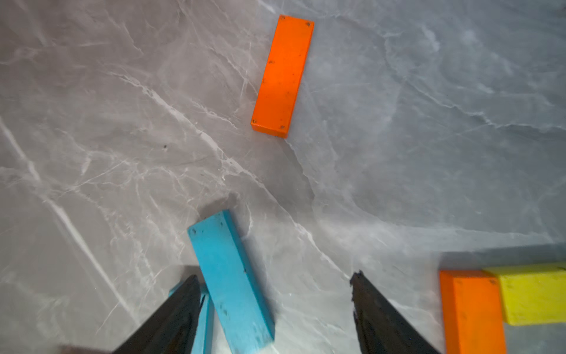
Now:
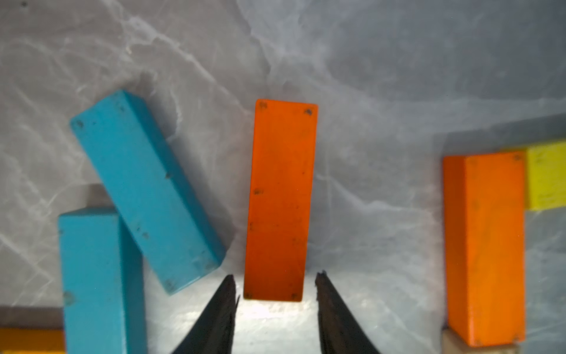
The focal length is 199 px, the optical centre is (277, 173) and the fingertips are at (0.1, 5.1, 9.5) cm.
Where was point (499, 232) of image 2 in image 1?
[484, 339]
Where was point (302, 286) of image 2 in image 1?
out of view
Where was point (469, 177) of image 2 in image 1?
[457, 293]
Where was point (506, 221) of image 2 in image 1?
[489, 331]
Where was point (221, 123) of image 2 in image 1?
[279, 230]
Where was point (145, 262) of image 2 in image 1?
[222, 333]
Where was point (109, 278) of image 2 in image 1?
[196, 341]
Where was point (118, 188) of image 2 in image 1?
[211, 275]
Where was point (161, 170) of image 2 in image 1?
[241, 266]
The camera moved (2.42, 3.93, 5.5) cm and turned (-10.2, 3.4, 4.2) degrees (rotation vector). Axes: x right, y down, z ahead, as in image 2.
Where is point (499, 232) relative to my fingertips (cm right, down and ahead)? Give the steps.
In image 1: (484, 339)
Lens distortion: small
With the camera's turn undone = (484, 339) rotated by (10.2, -3.4, -4.2) degrees = (449, 267)
Parallax in x = 449 - 499 = -50 px
Pixels from centre = 449 - 277 = 172 px
Depth = (focal length * move right - pixels from centre * move ahead) / parallax = (199 * 2.42 - 172 * 5.5) / (-50) = (481.58 - 946) / (-50) = -464.42 / (-50) = 9.3 cm
Right of the camera ≈ 10.4 cm
Down from the camera ≈ 2.6 cm
From the fingertips = (right, down, depth) - fingertips = (10.4, 2.6, 9.3) - (0.1, 5.1, 9.5) = (10.3, -2.5, -0.2) cm
If I closed now, would that point be between the fingertips? no
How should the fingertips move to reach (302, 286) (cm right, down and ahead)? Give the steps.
In image 1: out of view, so can't triangulate
Estimated depth ≈ 9.1 cm
Right of the camera ≈ 1.2 cm
Down from the camera ≈ 4.8 cm
From the fingertips = (right, down, depth) - fingertips = (1.2, 4.8, 9.1) - (0.1, 5.1, 9.5) = (1.1, -0.3, -0.4) cm
If I closed now, would that point be between the fingertips? yes
